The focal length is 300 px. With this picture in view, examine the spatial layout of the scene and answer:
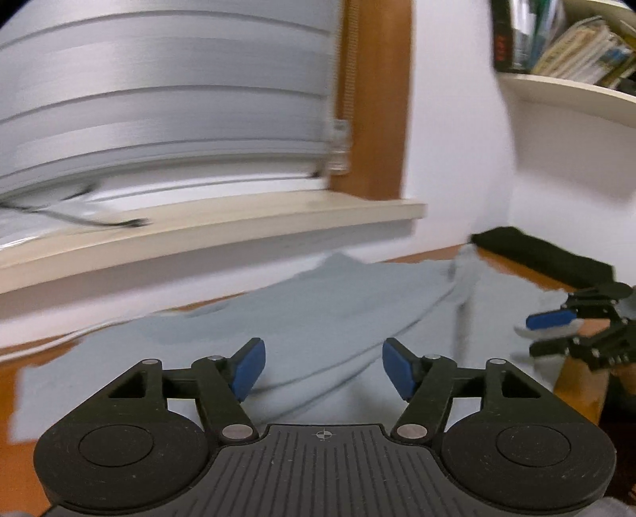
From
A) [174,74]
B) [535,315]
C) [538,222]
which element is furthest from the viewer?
[538,222]

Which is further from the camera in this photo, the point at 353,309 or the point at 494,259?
the point at 494,259

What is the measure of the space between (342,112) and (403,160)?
12.6 centimetres

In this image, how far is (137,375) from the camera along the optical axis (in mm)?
80

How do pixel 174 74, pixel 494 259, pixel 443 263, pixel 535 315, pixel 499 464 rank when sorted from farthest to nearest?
pixel 494 259
pixel 443 263
pixel 174 74
pixel 535 315
pixel 499 464

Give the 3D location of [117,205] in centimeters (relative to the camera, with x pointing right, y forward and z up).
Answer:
(-27.8, 32.4, 9.0)

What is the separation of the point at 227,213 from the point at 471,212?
58.7 cm

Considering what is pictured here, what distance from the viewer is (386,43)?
1.140 ft

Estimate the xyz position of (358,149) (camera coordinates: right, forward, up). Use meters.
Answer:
(0.054, 0.434, 0.192)

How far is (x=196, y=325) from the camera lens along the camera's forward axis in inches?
11.31

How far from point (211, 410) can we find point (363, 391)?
0.194 meters

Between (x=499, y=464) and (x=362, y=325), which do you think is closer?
(x=499, y=464)

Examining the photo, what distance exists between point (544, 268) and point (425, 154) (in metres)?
0.383

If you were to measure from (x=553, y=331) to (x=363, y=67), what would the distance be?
0.445m

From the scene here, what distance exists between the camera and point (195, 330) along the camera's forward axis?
281mm

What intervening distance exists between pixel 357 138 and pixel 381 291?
0.237m

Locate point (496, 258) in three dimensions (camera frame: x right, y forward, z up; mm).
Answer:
(401, 611, 33)

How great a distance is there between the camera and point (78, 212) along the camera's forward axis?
0.255 meters

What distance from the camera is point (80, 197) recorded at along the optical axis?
0.934 ft

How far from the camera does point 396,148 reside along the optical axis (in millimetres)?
437

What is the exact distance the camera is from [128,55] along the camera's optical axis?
0.786ft

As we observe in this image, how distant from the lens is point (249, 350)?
123mm

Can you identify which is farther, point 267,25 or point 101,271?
point 267,25
